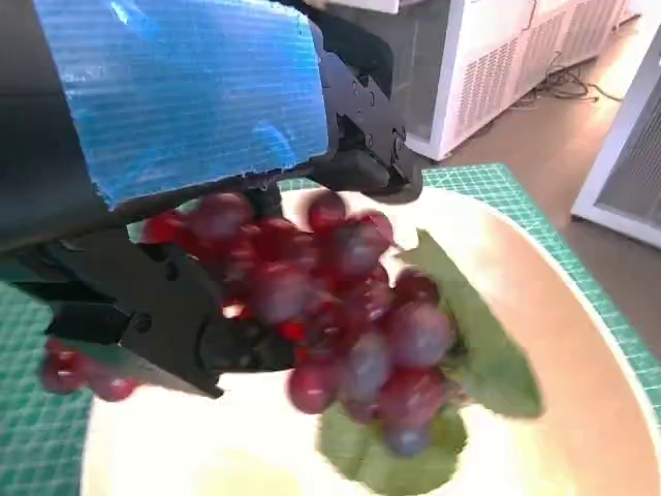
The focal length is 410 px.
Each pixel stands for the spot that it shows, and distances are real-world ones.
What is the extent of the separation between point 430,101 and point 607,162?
2.307ft

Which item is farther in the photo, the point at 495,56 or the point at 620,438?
the point at 495,56

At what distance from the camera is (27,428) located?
0.216 meters

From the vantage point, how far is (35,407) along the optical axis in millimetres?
225

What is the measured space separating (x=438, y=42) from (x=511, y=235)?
153.2 cm

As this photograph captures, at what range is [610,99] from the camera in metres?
2.308

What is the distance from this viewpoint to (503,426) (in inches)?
8.35

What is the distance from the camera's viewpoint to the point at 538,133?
2.014m

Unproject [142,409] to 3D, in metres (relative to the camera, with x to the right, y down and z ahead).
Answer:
(-0.087, 0.074, 0.186)

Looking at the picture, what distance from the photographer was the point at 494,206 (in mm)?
362

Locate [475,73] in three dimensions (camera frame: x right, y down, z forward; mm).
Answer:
(618, -745, 1698)

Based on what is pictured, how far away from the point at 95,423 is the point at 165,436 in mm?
37

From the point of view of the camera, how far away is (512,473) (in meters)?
0.196

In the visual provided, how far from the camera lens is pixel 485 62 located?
172.1 centimetres

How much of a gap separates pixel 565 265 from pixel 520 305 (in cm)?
8.4

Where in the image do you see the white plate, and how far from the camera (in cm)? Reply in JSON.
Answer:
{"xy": [578, 341], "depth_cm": 20.9}

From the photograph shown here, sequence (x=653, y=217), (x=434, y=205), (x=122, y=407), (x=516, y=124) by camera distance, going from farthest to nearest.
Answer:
(x=516, y=124)
(x=653, y=217)
(x=434, y=205)
(x=122, y=407)

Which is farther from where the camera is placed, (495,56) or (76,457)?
(495,56)
